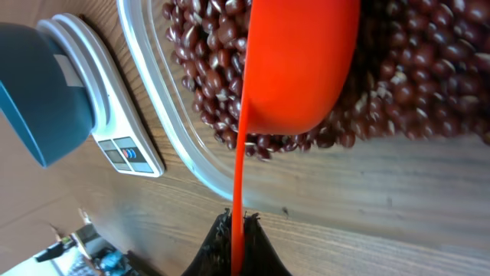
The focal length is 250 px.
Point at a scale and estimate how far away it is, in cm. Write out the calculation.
Location: (119, 134)
Opposite edges: (59, 15), (143, 176)
Size in pixels = √((143 - 59)² + (176 - 15)²) = 182 px
True size ≈ 21.3 cm
Distance from the camera = focal length × true size / size in pixels = 250 × 21.3 / 182 = 29.3 cm
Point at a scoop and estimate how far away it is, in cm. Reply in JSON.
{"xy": [302, 33], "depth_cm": 8.0}
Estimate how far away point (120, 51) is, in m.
0.271
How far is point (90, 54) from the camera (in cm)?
26.5
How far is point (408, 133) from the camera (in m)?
0.090
